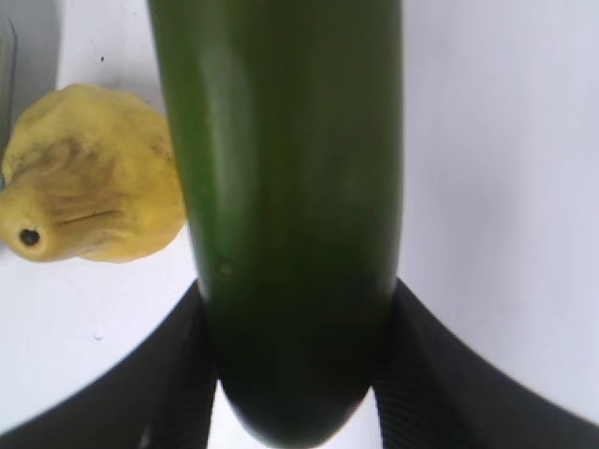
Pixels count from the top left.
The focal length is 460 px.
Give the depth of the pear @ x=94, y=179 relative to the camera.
154 millimeters
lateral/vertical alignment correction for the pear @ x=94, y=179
left 66 millimeters, up 18 millimeters
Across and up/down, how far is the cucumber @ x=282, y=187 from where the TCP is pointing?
left 3 millimeters, up 44 millimeters
